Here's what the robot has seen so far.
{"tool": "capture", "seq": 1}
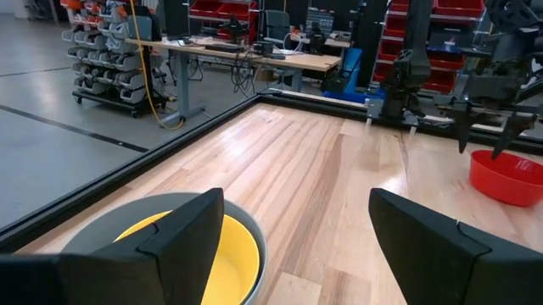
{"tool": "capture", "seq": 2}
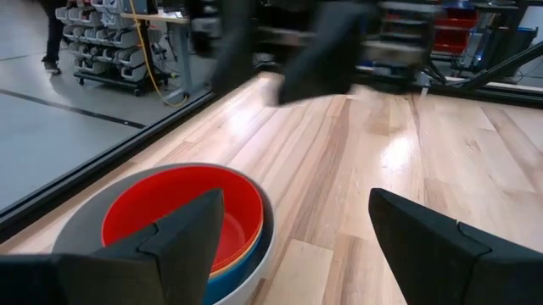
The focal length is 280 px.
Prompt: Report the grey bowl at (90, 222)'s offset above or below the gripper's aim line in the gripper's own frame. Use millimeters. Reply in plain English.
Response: Nudge it 66mm down.

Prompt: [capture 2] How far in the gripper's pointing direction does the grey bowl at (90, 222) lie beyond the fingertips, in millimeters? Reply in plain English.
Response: About 83mm along the axis.

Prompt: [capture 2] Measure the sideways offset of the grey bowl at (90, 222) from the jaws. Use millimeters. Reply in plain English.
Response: Approximately 152mm left.

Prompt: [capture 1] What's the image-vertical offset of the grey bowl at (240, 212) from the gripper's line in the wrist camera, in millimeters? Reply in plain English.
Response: It's 88mm down.

